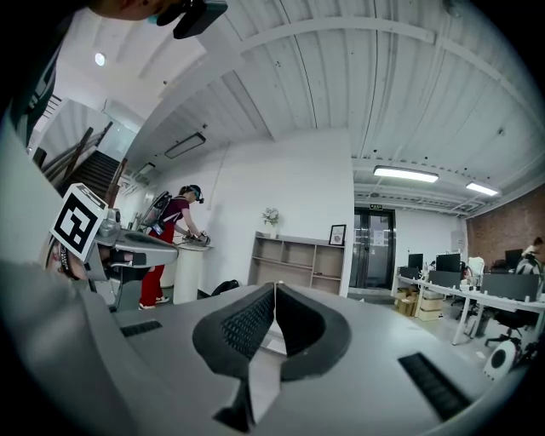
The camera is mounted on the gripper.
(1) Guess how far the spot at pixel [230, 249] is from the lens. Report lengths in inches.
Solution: 61 in or so.
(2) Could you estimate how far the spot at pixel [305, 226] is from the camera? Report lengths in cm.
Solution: Close to 132 cm.
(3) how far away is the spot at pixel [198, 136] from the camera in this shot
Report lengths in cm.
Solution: Roughly 156 cm from the viewpoint.
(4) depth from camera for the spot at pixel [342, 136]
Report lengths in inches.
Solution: The depth is 56 in.
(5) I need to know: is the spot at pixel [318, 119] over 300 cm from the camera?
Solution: Nope.
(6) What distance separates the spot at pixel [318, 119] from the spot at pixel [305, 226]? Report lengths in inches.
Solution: It comes to 59 in.
